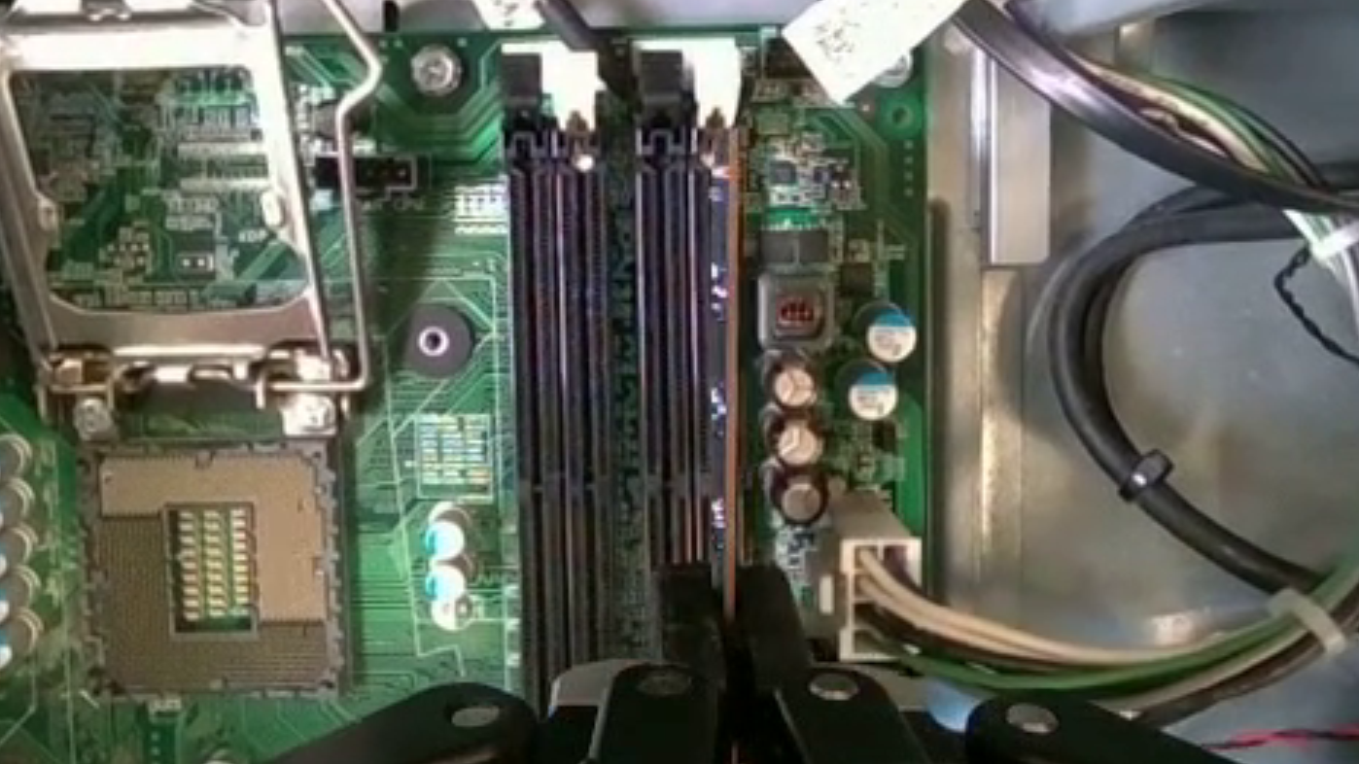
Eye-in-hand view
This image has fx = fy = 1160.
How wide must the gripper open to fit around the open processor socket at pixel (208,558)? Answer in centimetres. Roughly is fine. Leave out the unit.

4

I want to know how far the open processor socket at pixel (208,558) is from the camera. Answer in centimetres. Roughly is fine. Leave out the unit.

19

